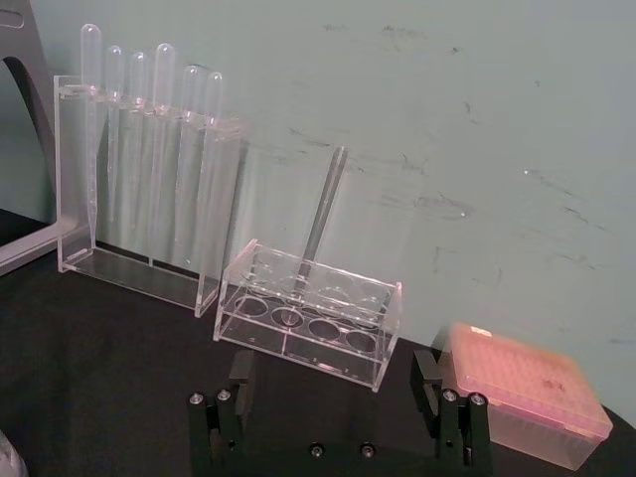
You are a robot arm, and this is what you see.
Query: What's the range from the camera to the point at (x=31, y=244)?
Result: about 39.7 cm
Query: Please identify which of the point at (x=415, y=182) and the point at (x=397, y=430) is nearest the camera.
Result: the point at (x=397, y=430)
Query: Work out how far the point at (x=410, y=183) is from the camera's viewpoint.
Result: about 36.5 cm
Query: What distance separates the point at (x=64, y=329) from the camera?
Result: about 32.3 cm
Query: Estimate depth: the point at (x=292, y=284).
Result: about 41.1 cm
